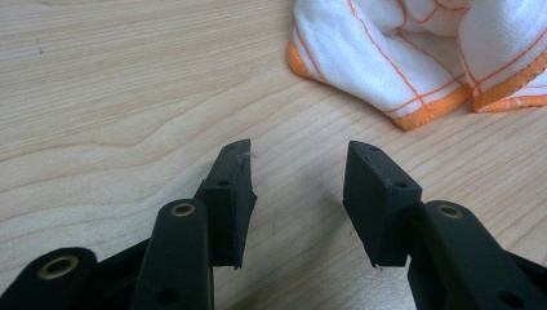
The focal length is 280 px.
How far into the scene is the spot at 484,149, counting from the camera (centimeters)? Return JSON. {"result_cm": 13.3}
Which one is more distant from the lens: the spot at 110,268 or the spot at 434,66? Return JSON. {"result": "spot at 434,66"}
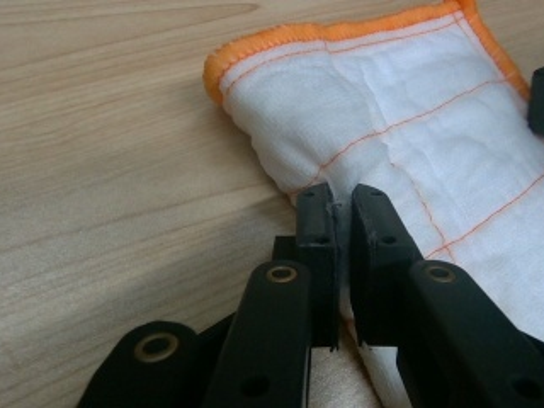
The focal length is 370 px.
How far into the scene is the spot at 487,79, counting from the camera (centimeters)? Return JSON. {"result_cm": 15.2}
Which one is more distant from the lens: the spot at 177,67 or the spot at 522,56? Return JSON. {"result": "spot at 522,56"}
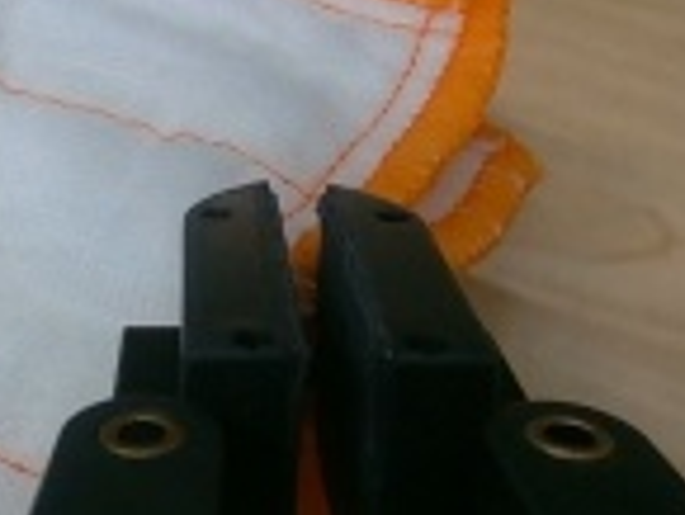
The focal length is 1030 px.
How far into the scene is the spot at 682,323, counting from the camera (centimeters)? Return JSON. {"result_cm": 16.9}
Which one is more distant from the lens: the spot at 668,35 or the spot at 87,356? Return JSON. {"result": "spot at 668,35"}
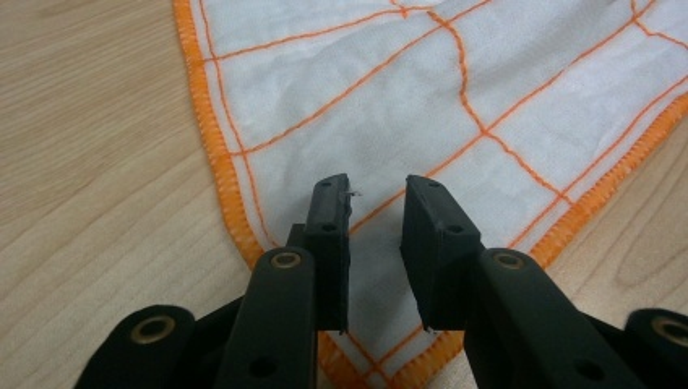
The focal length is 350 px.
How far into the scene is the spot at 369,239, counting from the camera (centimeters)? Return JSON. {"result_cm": 11.3}
